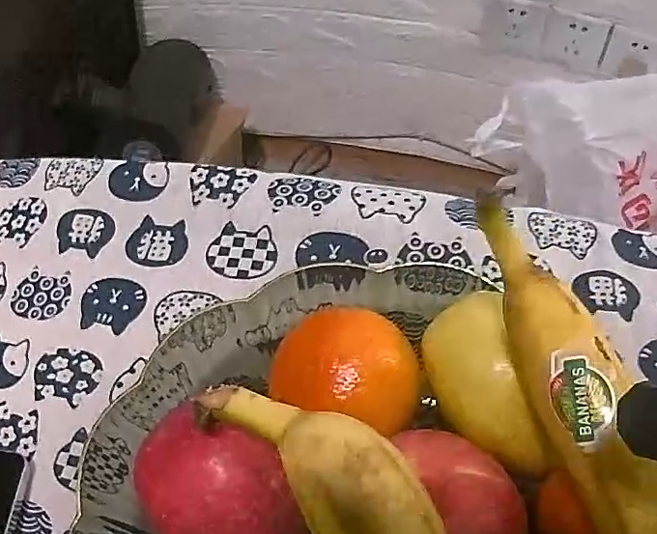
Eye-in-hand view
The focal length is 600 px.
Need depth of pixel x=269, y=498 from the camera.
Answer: 0.192 meters
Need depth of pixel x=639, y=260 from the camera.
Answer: 0.315 meters
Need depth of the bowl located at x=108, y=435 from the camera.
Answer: 0.222 meters
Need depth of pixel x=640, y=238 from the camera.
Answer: 0.325 meters
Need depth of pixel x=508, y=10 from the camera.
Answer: 0.725 meters
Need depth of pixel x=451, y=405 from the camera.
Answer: 0.215 meters
